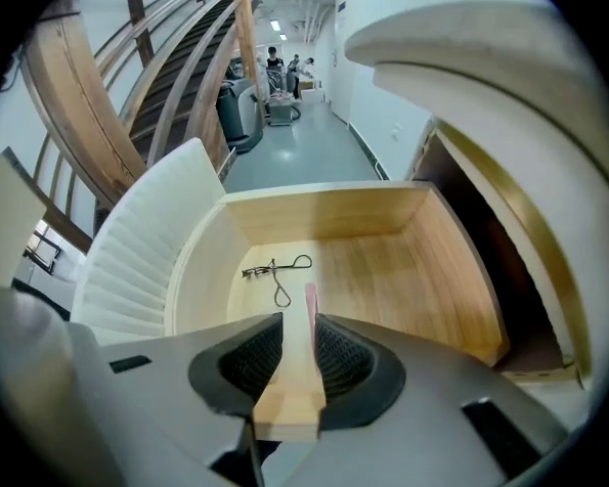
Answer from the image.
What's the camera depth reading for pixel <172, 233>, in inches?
Depth: 4.7 inches.
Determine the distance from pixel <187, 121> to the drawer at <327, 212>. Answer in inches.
About 47.2 inches apart.
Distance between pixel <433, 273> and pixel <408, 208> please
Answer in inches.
Close to 3.9 inches.
